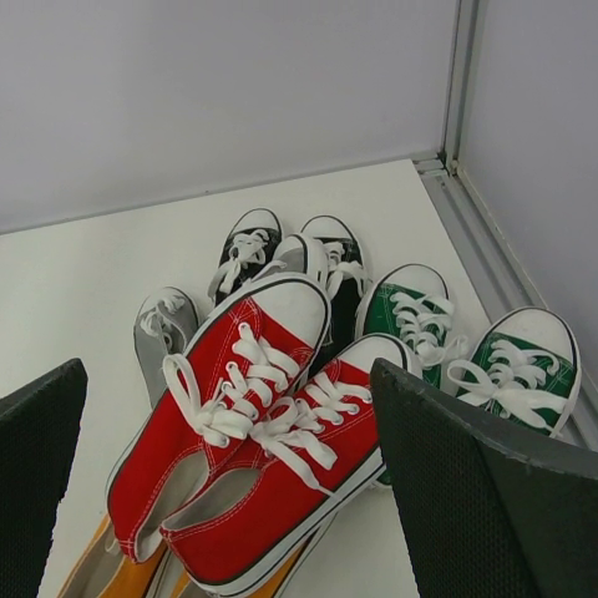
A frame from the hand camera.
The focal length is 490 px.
Two claims: the red shoe at (256,343) is to the left of the orange shoe at (104,573), or the red shoe at (256,343) is to the right of the orange shoe at (104,573), from the camera's view. Which direction appears in the false claim: left or right?
[a] left
[b] right
-> [a] left
Does the red shoe at (256,343) sit sideways between the orange shoe at (104,573) and the image's left edge?
[a] yes
[b] no
-> [b] no
If a hook dragged the green sneaker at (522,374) horizontally until it lined up with the picture's centre, would it move right or left?
[a] left
[b] right
-> [a] left
In the picture, if the grey shoe at (167,323) slid a little to the right, would the sideways gap between the grey shoe at (167,323) and the green sneaker widen?
[a] no
[b] yes
-> [a] no
If you stood in front of the camera looking at it, would the grey shoe at (167,323) be on your right?
[a] yes
[b] no
-> [a] yes
For a loop over y counting down from height-1 in top-left-origin pixel coordinates, which is reached first, the green sneaker or the orange shoe at (104,573)?
[a] the orange shoe
[b] the green sneaker
-> [a] the orange shoe
